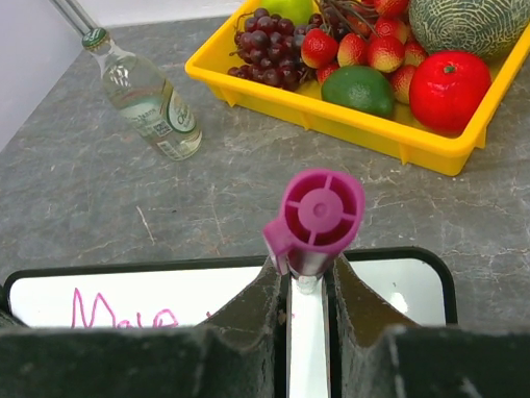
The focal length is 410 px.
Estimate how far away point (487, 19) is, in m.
0.366
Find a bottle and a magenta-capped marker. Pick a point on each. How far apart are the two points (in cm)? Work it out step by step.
Bottle: pixel (141, 92), depth ≈ 43.2 cm
Magenta-capped marker: pixel (321, 214), depth ≈ 7.3 cm
Offset in the image plane ≈ 22.2 cm
Depth offset = 43.2 − 7.3 = 35.9 cm
Distance = √(offset in the image plane² + depth offset²) = √(22.2² + 35.9²) = 42.2 cm
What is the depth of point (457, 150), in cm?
32.9
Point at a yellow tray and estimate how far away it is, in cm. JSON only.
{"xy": [402, 139], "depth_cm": 35.5}
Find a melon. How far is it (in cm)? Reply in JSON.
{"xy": [474, 1], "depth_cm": 36.1}
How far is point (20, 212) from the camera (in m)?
0.556
